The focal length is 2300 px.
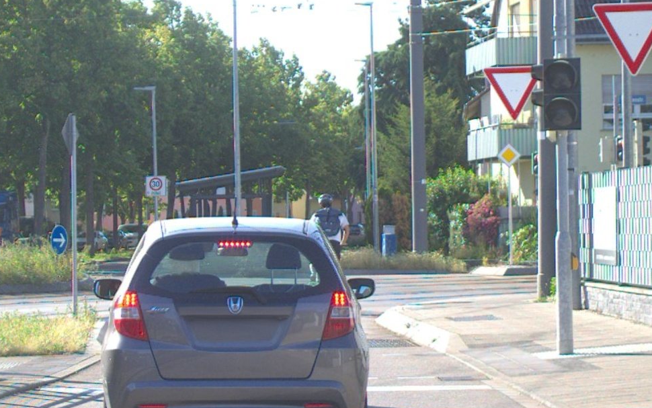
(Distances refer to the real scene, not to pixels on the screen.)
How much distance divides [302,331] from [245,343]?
38 centimetres

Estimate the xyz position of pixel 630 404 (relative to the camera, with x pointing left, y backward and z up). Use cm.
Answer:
(-239, -1818, -157)

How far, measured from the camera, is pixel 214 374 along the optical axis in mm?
13625

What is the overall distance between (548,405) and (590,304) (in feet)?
41.0

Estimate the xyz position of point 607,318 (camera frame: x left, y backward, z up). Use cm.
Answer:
(-358, -2942, -145)

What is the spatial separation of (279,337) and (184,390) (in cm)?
66

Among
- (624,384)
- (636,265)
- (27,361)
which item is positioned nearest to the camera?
(624,384)

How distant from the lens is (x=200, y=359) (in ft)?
44.6

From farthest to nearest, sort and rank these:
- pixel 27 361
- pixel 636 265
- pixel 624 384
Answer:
pixel 636 265
pixel 27 361
pixel 624 384

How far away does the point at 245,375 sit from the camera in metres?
13.7

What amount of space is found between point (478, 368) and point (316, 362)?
9.88 meters

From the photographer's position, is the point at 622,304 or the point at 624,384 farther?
the point at 622,304

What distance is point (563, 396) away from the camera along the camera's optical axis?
760 inches

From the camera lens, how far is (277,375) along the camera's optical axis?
1367cm

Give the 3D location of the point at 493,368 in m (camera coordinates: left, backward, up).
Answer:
(-1.69, -23.40, -1.65)

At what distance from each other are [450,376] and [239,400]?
8956 millimetres

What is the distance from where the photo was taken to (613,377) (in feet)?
69.4

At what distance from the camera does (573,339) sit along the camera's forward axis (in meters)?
26.3

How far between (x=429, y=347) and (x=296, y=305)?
1374cm

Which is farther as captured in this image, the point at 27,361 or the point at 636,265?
the point at 636,265

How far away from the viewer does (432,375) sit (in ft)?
76.0

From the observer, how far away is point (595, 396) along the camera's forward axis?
19021mm
